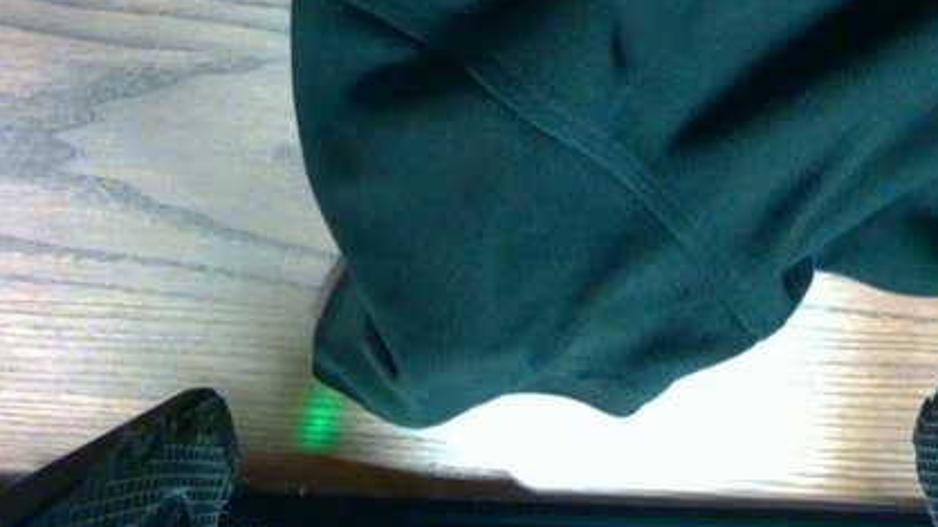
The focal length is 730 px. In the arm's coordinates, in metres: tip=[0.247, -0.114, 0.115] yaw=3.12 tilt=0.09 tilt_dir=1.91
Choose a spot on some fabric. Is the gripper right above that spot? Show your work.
Fabric: pixel (759, 23)
Where the gripper would land: (561, 61)
Offset right in the picture ≈ 0.055 m
Offset up in the picture ≈ 0.008 m
Picture right, in the arm's axes = (cos(yaw), sin(yaw)) = (cos(3.12), sin(3.12)) = (-1.000, 0.022)
Picture up, in the arm's axes = (-sin(yaw), cos(yaw)) = (-0.022, -1.000)
Move = offset right · picture right + offset up · picture up = 0.055 · (-1.000, 0.022) + 0.008 · (-0.022, -1.000) = (-0.055, -0.007) m
New position = tip + move = (0.247, -0.114) + (-0.055, -0.007) = (0.192, -0.121) m
Length of the move = √((-0.055)² + (-0.007)²) = 0.055 m
Lined up (within 0.02 m)? 0.055 ≥ 0.02, so no
